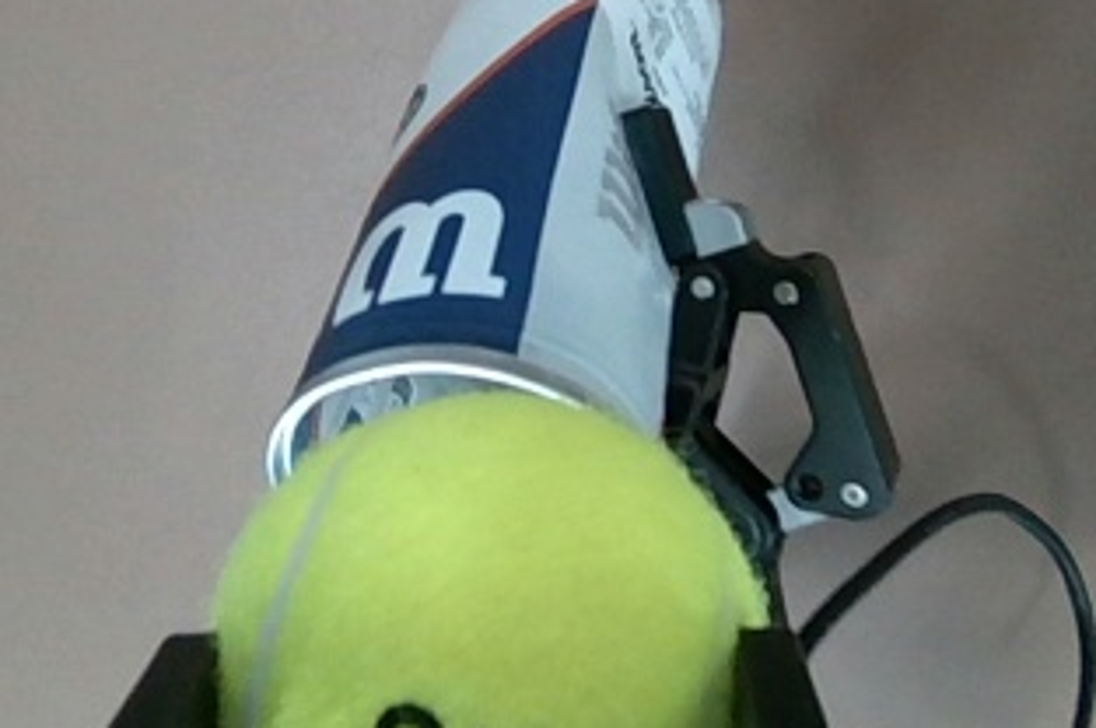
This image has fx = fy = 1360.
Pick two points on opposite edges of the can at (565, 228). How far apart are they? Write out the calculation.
Actual size ≈ 6.1 cm
Endpoints: (394, 158), (669, 271)
Size in pixels = √((669 − 394)² + (271 − 158)²) = 297 px
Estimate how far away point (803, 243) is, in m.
0.462
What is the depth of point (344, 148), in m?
0.469
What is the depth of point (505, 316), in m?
0.230
